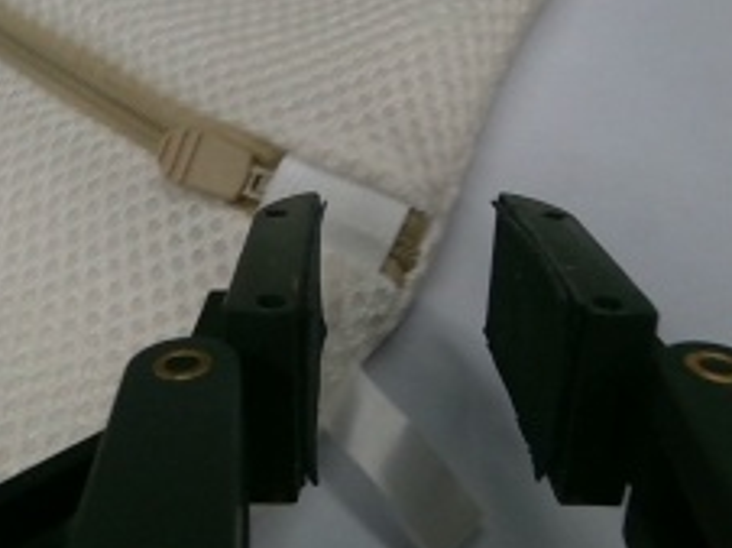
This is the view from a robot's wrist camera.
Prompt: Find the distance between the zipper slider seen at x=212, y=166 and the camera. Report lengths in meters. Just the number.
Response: 0.121

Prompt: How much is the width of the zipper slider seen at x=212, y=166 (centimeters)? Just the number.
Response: 1.0

